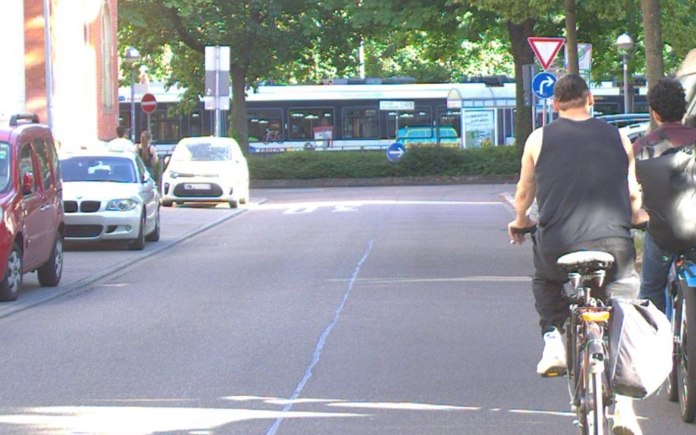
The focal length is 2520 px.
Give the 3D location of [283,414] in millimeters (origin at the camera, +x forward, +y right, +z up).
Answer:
(13509, -340, -1041)

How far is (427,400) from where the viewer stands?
1420 cm

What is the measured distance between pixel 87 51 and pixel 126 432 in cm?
4216

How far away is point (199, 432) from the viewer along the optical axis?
41.5 feet

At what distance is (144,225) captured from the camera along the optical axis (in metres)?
35.8

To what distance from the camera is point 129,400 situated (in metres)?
14.4

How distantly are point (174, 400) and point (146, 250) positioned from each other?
68.8 ft

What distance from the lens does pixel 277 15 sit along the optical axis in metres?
76.1

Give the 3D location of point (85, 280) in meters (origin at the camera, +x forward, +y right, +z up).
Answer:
(28.54, -2.95, -0.71)

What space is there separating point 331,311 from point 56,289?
5.82 metres

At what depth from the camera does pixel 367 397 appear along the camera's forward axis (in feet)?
47.1

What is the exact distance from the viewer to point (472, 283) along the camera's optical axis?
87.0ft

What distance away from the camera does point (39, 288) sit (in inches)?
1001

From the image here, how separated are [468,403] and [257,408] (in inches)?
45.9

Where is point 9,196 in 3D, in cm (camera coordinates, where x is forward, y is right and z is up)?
(2525, -335, 20)

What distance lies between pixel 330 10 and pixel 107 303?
5021 centimetres

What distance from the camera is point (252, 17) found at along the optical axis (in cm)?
7475
